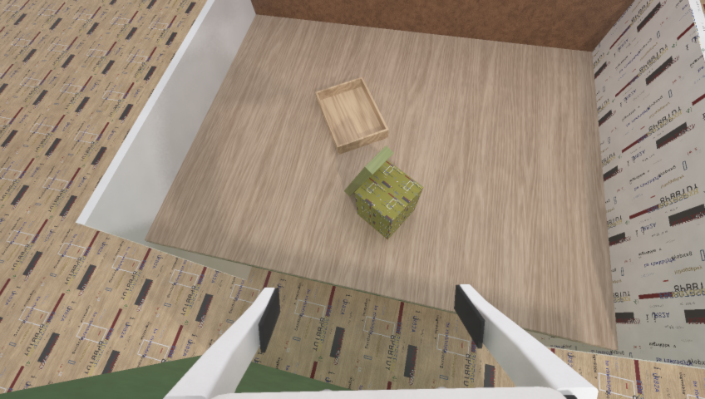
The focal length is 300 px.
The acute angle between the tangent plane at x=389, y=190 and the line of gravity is 90 degrees.
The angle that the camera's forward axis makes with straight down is 23 degrees.
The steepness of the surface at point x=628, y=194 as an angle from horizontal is 90 degrees.
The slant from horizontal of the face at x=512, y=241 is 0 degrees.
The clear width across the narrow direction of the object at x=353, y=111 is 0.127 m.
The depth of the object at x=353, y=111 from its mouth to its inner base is 0.030 m.
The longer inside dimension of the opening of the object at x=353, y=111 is 0.179 m.
